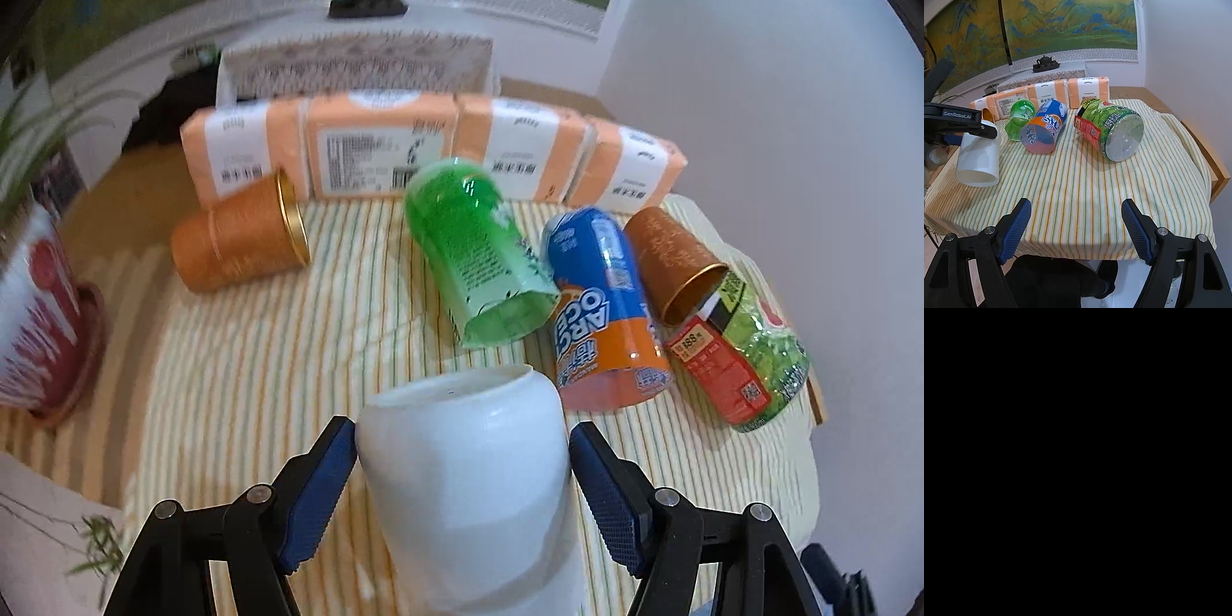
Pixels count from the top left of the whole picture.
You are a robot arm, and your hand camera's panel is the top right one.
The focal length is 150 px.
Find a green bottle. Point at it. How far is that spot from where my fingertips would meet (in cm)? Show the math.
Where the fingertips would meet: at (1077, 201), depth ≈ 12.9 cm
Green bottle: at (1110, 129), depth ≈ 18.9 cm
Ahead = object depth - fingertip depth = 18.9 - 12.9 = 6.0 cm
Right of the fingertips ≈ 4.3 cm
Down from the fingertips ≈ -7.7 cm
Total distance = √(ahead² + right² + down²) = √(6.0² + 4.3² + (-7.7)²) = 10.7 cm
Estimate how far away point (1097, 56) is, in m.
1.367
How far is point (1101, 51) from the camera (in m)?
1.319
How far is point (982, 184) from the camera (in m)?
0.214
